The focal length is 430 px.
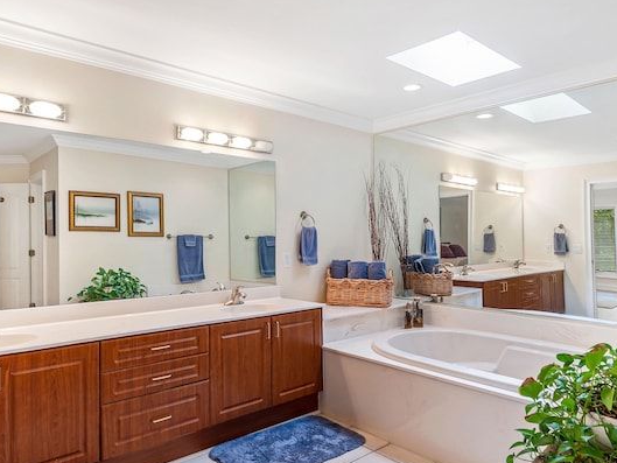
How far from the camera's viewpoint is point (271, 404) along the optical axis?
110 inches

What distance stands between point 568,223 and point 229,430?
2.68 m

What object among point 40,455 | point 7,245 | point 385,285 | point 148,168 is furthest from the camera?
point 385,285

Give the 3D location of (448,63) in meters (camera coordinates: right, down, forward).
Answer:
(0.96, -1.15, 2.94)

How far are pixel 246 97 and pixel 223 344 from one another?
182 cm

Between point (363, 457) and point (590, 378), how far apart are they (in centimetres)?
187

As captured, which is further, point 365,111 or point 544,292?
point 365,111

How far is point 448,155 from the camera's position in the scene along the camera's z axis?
12.2 ft

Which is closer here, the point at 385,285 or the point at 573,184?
the point at 573,184

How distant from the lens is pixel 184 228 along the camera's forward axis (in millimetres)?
2965

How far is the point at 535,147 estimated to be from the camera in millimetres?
3188

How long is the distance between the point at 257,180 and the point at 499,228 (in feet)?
6.39

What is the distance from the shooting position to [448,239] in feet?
12.2

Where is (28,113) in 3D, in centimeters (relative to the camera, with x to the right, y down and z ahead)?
(-151, -64, 234)

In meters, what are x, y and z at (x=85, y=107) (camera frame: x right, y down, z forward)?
(-1.31, -0.73, 2.55)

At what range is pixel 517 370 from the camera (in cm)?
301

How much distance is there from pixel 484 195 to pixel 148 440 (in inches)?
115

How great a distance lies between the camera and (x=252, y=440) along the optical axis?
8.85ft

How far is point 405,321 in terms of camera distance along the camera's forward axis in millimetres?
3585

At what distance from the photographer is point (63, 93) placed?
2468mm

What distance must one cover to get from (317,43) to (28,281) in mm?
2095

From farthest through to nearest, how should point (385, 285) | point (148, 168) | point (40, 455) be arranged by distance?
point (385, 285) > point (148, 168) > point (40, 455)

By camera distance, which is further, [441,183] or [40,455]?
[441,183]
